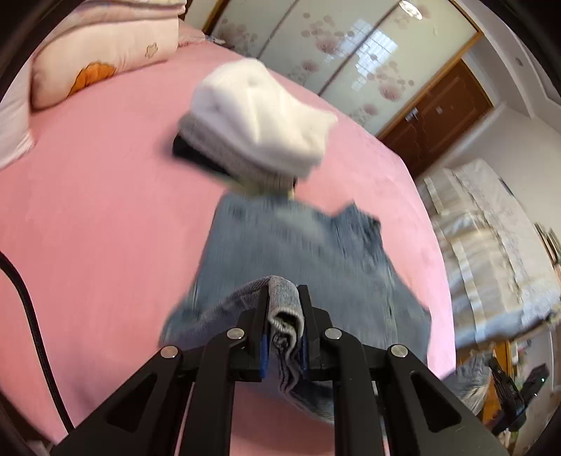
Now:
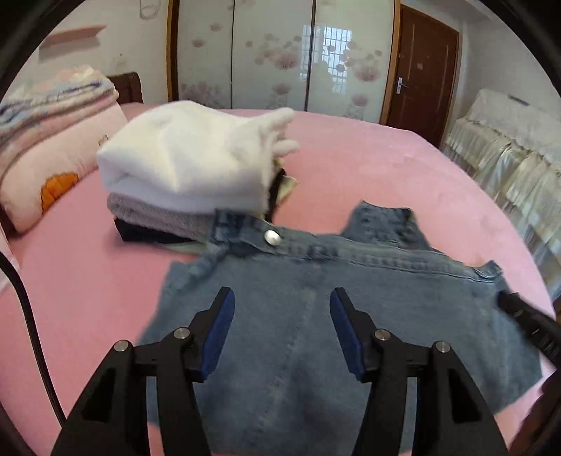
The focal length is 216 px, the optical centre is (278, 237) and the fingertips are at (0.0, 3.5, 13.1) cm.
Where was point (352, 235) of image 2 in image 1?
[339, 218]
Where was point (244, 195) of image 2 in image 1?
[298, 167]
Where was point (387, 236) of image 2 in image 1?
[358, 228]
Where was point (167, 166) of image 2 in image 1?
[254, 121]
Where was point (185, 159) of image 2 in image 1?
[270, 123]
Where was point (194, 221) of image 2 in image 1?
[250, 168]
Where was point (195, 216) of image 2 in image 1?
[253, 165]
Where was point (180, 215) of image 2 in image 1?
[244, 159]
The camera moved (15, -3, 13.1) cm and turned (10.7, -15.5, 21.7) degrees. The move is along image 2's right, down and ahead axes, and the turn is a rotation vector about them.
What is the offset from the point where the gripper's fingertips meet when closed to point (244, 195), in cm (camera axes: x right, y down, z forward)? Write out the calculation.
Same point in image 1: (298, 167)
Lens distortion: small
Without the rotation = (298, 167) rotated by (-10.7, 15.5, -21.7) degrees = (336, 193)
Shift in x = 336 − 244 = 92 px
Pixels from centre = 336 − 278 = 58 px
Depth = (focal length × move right − pixels from centre × move ahead) ÷ shift = (216 × 15 − 58 × 13.1) ÷ 92 = (3240 − 759.8) ÷ 92 = 2480.2 ÷ 92 = 27.0 cm
Right of the camera ≈ -4.4 cm
Down from the camera ≈ -5.4 cm
From the fingertips = (right, down, depth) − fingertips = (-4.4, -5.4, 27.0) − (0.0, 3.5, 13.1) = (-4.4, -8.9, 13.9) cm
Is that point where the fingertips would close? no
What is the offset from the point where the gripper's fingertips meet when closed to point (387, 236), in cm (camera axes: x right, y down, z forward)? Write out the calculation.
Same point in image 1: (358, 228)
Lens distortion: too large to triangulate
Depth ≈ 30.8 cm
Right of the camera ≈ 17.1 cm
Down from the camera ≈ -0.1 cm
From the fingertips = (right, down, depth) − fingertips = (17.1, -0.1, 30.8) − (0.0, 3.5, 13.1) = (17.1, -3.6, 17.7) cm
Is that point where the fingertips would close? no
